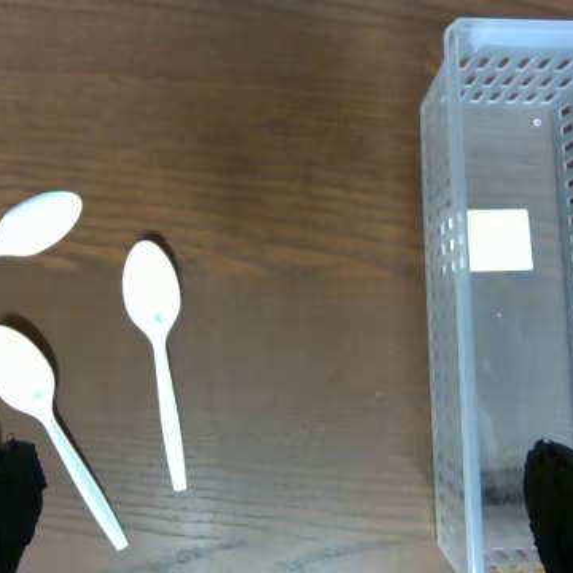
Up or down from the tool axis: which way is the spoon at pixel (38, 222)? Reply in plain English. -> In the gripper frame, the vertical direction toward the spoon at pixel (38, 222) is down.
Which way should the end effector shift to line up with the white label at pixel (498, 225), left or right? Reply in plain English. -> From what I can see, right.
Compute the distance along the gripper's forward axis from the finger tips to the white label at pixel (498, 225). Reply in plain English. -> Roughly 288 mm ahead of the tips.
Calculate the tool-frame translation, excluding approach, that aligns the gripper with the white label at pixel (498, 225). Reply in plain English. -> To line the gripper up with the white label at pixel (498, 225) in its own frame, it should move 162 mm right and 53 mm down.
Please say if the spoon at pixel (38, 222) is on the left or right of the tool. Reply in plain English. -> Looks like left.
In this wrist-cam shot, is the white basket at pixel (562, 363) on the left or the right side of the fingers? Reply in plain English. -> Right, I think.
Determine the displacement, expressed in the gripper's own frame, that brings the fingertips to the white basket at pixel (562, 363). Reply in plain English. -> You'd move 204 mm right, 139 mm down and 237 mm forward.
